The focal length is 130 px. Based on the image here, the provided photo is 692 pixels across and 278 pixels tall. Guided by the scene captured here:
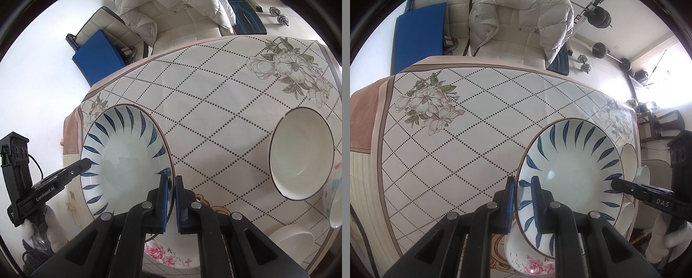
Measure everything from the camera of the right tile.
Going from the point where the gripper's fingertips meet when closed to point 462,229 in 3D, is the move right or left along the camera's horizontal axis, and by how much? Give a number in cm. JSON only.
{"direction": "left", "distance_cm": 3.5}

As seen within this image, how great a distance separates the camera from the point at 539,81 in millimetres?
287

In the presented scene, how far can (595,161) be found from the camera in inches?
6.40

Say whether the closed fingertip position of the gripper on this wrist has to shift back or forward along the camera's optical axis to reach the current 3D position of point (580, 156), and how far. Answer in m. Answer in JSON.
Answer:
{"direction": "forward", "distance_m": 0.025}

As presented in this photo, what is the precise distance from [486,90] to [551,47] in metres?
0.62

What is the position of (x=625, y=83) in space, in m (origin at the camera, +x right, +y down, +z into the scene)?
(1.892, -1.141, 1.640)

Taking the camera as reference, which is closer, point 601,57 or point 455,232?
point 455,232

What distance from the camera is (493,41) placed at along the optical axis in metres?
0.59

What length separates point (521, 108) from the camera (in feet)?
0.88

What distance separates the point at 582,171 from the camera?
158 mm

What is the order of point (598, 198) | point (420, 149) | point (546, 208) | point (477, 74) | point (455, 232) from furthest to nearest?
point (477, 74) > point (420, 149) > point (598, 198) > point (546, 208) > point (455, 232)

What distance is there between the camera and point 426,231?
18.1 centimetres

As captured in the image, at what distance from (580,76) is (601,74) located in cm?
51.3

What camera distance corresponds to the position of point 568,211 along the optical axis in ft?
0.23

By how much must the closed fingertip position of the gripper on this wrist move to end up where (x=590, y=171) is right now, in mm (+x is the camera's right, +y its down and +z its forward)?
(95, 1, 31)

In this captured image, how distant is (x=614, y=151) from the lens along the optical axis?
16.0 cm

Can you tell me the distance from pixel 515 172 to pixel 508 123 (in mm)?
96

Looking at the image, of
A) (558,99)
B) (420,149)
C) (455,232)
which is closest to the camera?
(455,232)

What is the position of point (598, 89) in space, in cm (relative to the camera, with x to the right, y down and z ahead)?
(96.9, -71.5, 135.1)

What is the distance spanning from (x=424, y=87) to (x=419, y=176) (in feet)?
0.64

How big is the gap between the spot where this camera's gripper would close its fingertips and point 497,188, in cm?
12.4

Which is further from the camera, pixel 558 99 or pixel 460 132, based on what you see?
pixel 558 99

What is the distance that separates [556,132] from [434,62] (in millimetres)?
333

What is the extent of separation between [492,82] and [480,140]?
5.19 inches

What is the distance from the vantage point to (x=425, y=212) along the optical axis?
0.624ft

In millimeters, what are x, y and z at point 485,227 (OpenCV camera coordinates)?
(-20, 44, 58)

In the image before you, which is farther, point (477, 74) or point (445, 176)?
point (477, 74)
